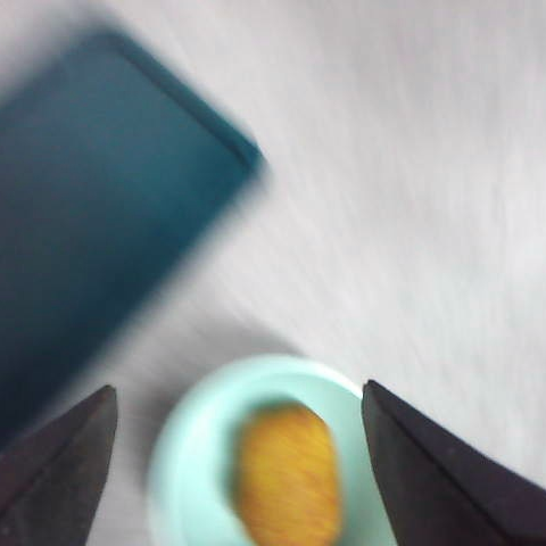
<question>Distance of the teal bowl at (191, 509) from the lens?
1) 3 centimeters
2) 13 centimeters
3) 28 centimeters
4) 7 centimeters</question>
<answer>3</answer>
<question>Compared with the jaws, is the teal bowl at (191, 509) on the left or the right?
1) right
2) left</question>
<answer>2</answer>
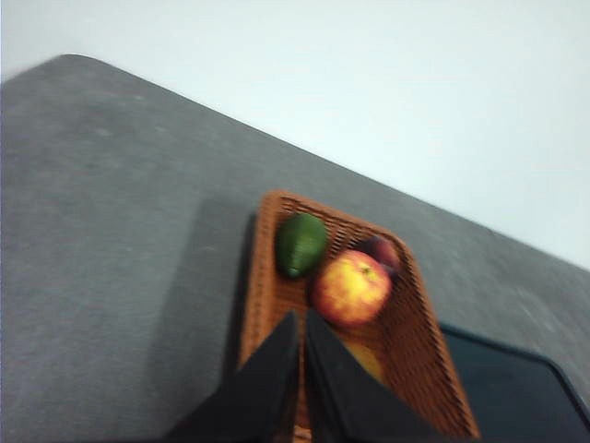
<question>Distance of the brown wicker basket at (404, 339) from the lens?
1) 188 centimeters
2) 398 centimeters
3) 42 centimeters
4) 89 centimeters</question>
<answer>3</answer>
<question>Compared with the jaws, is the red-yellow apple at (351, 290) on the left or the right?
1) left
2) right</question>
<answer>2</answer>
